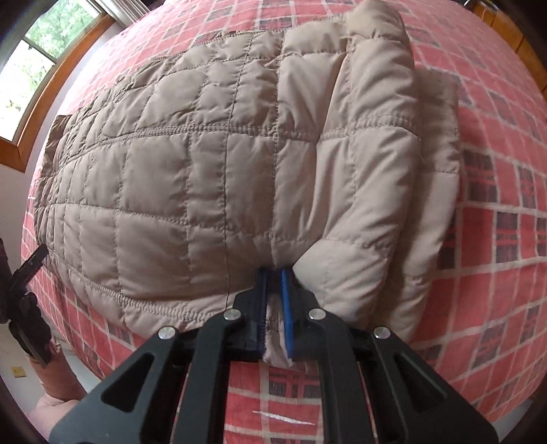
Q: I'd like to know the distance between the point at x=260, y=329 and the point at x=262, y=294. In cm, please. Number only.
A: 2.4
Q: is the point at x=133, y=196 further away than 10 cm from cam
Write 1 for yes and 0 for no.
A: 1
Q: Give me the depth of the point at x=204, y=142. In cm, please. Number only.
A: 20.5
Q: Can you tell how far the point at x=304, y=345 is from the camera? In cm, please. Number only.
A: 6.7
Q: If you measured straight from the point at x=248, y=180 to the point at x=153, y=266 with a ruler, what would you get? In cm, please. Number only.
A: 14.3
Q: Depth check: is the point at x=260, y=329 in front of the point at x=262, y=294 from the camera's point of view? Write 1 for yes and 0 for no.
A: 1
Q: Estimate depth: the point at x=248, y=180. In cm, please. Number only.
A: 19.1
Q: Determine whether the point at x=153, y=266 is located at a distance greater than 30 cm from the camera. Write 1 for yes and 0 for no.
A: 0
